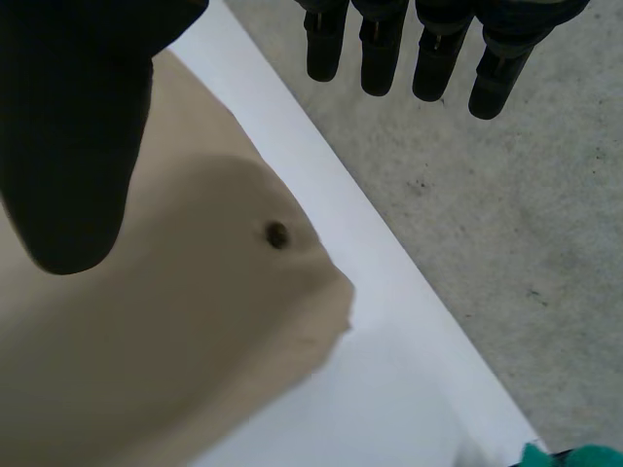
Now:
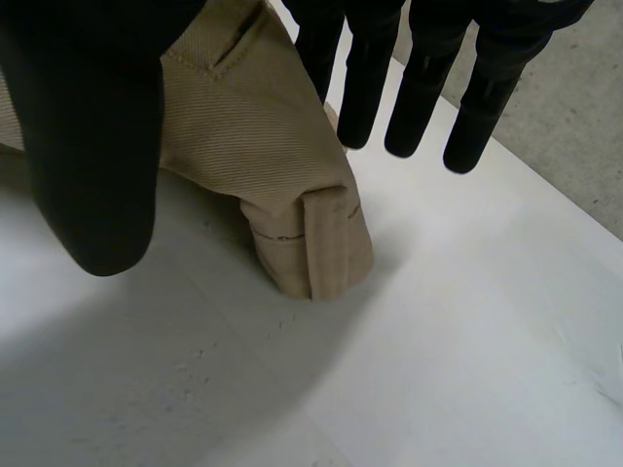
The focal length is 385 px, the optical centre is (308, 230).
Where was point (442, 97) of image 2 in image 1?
[354, 182]
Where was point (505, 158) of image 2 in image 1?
[394, 257]
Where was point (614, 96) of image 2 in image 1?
[496, 225]
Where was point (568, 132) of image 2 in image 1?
[455, 246]
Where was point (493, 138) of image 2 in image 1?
[391, 233]
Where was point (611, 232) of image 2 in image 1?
[476, 347]
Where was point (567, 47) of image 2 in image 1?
[465, 170]
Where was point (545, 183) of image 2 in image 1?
[427, 288]
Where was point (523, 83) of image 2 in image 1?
[425, 190]
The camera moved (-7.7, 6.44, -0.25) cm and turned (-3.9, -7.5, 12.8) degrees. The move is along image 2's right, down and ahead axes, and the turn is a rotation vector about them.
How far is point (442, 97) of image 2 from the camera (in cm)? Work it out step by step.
Same point in image 1: (354, 182)
Lens distortion: small
Without the rotation = (354, 182) rotated by (3.9, 7.5, -12.8) degrees = (391, 139)
Parallax in x = 391 - 442 = -51 px
Pixels from centre = 391 - 308 = 83 px
Depth = (focal length * move right - pixels from centre * move ahead) / parallax = (385 * (-7.7) - 83 * (-0.25)) / (-51) = (-2964.5 - (-20.75)) / (-51) = -2943.75 / (-51) = 57.7 cm
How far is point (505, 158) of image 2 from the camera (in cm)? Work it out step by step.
Same point in image 1: (394, 257)
Lens distortion: small
Without the rotation = (394, 257) rotated by (3.9, 7.5, -12.8) degrees = (449, 205)
Parallax in x = 449 - 505 = -56 px
Pixels from centre = 449 - 308 = 141 px
Depth = (focal length * move right - pixels from centre * move ahead) / parallax = (385 * (-7.7) - 141 * (-0.25)) / (-56) = (-2964.5 - (-35.25)) / (-56) = -2929.25 / (-56) = 52.3 cm
